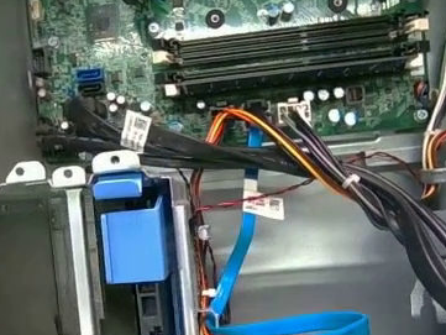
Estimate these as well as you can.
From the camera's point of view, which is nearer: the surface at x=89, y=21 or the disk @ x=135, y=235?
the disk @ x=135, y=235

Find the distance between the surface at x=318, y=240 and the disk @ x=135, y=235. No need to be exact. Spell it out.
nineteen centimetres

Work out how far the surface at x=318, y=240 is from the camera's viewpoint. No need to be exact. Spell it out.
thirty-three centimetres

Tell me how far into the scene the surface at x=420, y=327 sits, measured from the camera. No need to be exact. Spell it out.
thirty-three centimetres

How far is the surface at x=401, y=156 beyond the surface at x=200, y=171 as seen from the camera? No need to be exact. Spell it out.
six centimetres

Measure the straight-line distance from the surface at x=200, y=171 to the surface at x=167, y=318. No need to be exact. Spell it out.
ten centimetres

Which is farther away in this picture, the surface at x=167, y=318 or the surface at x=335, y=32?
the surface at x=335, y=32

